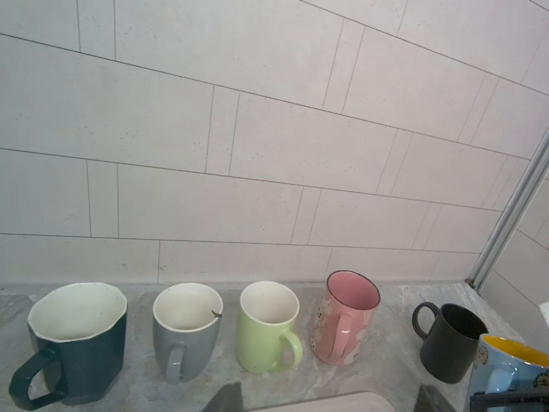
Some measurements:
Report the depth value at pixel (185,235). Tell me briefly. Approximately 591 millimetres.
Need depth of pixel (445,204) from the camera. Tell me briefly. It's 685 millimetres away.
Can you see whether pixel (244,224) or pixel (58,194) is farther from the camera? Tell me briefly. It's pixel (244,224).
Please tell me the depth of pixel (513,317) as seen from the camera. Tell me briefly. 704 millimetres or so.
